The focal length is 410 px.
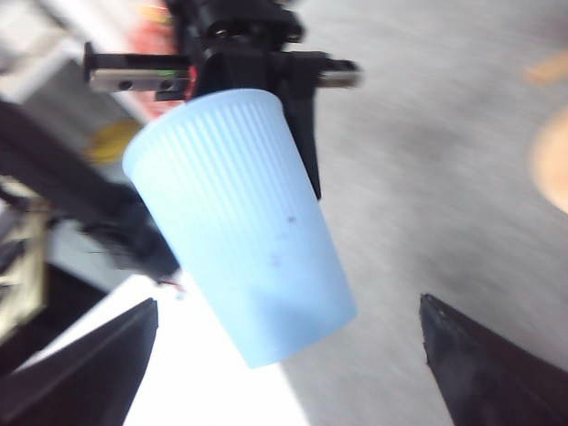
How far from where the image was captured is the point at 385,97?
586 millimetres

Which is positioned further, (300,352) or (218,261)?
(300,352)

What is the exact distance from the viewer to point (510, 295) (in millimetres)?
341

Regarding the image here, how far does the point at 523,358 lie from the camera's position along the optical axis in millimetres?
87

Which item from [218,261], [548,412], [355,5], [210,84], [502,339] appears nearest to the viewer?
[548,412]

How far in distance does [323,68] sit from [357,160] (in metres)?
0.304

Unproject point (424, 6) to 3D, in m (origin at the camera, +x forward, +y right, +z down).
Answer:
(0.670, 0.229, -0.335)

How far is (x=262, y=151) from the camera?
0.166m

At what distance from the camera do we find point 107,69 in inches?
9.24

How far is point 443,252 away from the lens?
39.6cm

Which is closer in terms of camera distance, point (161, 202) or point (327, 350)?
point (161, 202)

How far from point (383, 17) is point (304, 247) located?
2.208 ft

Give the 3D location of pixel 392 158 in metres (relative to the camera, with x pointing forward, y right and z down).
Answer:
(0.506, 0.134, -0.067)

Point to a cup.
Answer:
(245, 221)

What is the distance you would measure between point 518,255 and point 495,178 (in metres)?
0.091

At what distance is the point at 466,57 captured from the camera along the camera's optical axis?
54.6 cm

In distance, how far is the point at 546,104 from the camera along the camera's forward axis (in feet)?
1.421

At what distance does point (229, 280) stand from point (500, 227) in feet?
1.009
